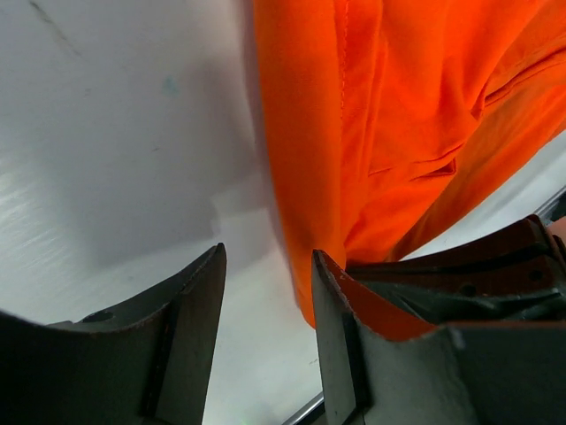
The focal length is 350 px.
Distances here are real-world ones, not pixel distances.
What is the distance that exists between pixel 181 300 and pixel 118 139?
0.194ft

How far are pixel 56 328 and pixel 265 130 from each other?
0.363ft

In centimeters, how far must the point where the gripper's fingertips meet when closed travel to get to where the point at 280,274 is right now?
6.0

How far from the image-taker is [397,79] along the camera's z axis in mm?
154

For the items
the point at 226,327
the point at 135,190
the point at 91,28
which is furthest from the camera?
the point at 226,327

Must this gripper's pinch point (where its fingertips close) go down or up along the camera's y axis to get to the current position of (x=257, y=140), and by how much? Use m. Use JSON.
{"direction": "up", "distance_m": 0.048}

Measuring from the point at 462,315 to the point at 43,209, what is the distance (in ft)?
0.72

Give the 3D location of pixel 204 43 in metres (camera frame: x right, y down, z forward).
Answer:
(-0.025, -0.055, 0.110)

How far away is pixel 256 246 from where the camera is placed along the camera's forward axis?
17.9cm

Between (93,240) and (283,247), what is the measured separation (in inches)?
3.81

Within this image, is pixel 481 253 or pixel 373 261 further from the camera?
pixel 373 261

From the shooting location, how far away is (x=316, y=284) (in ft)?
0.44

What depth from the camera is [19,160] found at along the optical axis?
0.10 metres

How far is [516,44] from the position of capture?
0.19m

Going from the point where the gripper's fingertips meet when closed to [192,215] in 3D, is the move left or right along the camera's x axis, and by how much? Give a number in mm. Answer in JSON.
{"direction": "left", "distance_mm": 32}

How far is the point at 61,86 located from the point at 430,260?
0.21 m

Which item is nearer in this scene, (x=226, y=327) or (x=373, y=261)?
(x=226, y=327)

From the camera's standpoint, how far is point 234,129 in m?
0.13

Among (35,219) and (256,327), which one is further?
(256,327)

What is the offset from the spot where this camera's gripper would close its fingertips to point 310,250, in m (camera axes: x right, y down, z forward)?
(0.020, 0.000, 0.021)

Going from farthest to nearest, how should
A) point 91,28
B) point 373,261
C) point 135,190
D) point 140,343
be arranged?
point 373,261, point 135,190, point 91,28, point 140,343

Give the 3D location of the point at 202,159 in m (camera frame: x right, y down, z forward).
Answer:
(-0.030, -0.021, 0.134)

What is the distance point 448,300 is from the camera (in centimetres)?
20.2

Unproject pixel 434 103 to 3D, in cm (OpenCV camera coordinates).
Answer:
(7.7, -5.6, 17.2)

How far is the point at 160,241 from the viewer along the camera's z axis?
0.471 feet

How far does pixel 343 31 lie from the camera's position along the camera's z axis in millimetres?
125

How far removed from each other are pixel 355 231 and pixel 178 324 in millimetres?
142
